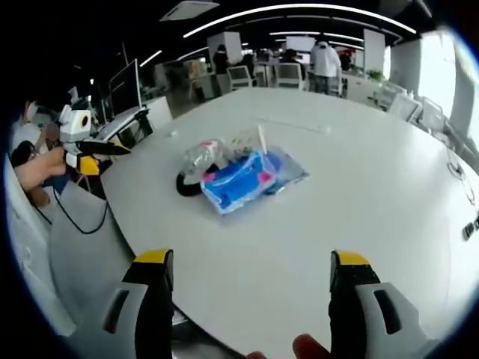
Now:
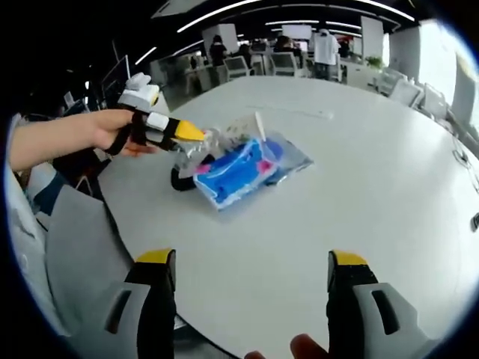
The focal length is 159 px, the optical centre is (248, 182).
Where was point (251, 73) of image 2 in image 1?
[254, 83]
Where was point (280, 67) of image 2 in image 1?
[284, 78]
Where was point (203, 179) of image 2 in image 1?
[210, 186]
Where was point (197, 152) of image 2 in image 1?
[204, 161]
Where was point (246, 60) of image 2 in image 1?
[249, 70]
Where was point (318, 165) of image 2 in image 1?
[316, 177]
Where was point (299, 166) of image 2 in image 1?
[297, 178]
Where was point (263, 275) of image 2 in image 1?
[261, 274]
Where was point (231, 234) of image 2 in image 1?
[233, 237]
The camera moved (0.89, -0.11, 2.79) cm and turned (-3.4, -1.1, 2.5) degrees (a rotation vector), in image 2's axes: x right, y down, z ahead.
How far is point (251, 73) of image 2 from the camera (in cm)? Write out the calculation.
In image 1: (254, 83)
Lens distortion: too large to triangulate
Depth ≈ 270.0 cm
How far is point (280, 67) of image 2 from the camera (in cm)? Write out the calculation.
In image 1: (284, 78)
Lens distortion: too large to triangulate
Depth ≈ 213.5 cm
